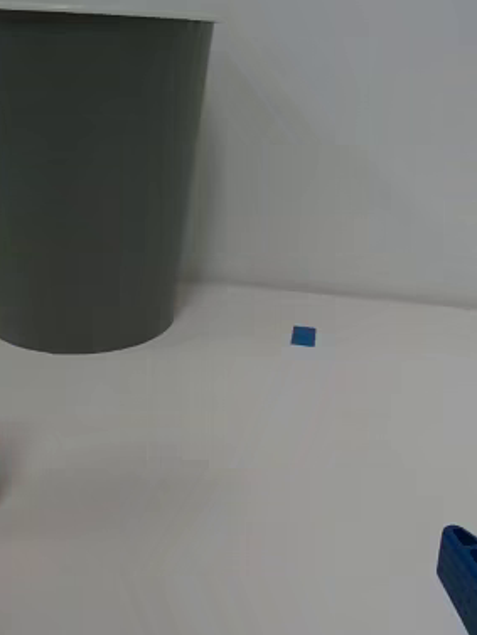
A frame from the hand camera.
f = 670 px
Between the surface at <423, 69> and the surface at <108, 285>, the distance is 31.7 centimetres.
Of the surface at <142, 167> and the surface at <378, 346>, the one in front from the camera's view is the surface at <142, 167>.
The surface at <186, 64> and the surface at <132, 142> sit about 6.1 centimetres from each other.
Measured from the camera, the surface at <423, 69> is 56.6 centimetres away.
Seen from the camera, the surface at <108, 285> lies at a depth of 46.9 centimetres.
